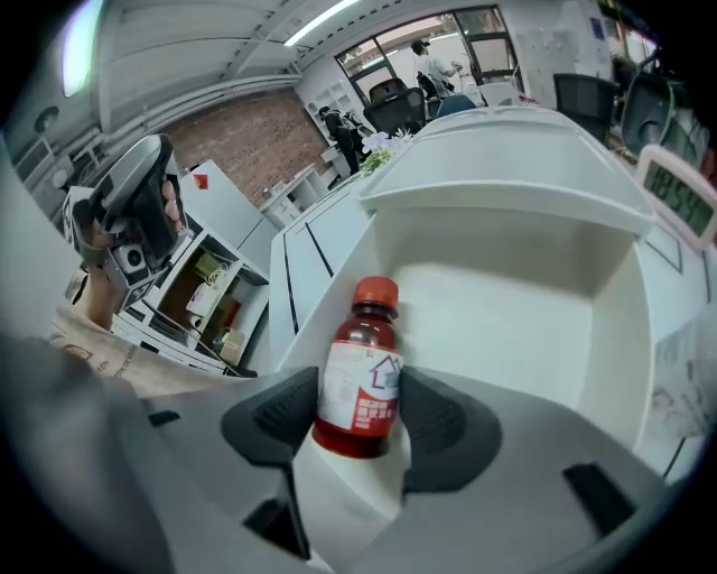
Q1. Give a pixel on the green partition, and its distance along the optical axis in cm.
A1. This image doesn't seem to have a green partition in it.

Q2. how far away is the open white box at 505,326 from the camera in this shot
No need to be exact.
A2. It's roughly 9 cm from the lens.

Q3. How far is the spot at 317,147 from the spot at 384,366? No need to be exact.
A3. 447 cm

